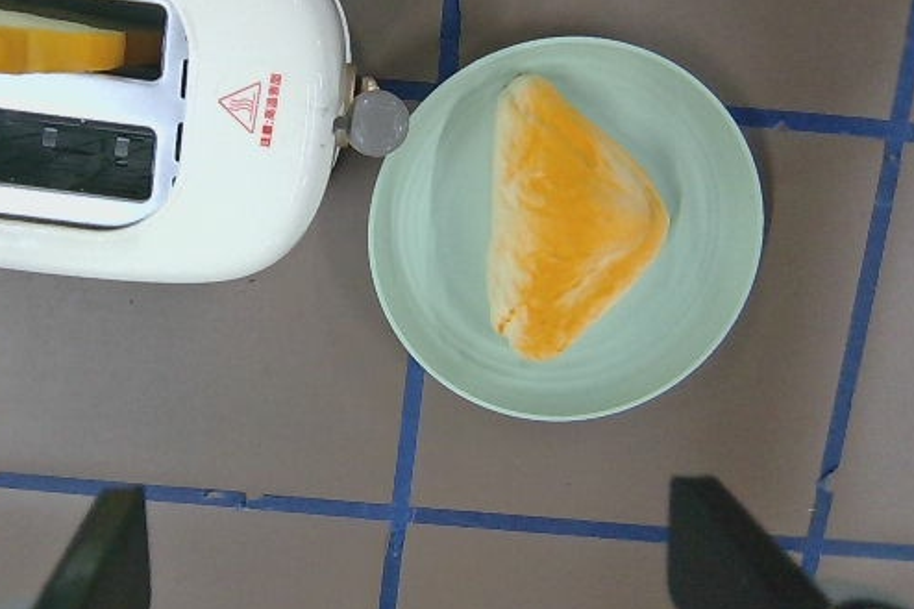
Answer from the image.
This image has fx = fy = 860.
How far forward is the knob, measured from the fingertips along where the gripper points, in centimetres? Number only.

16.1

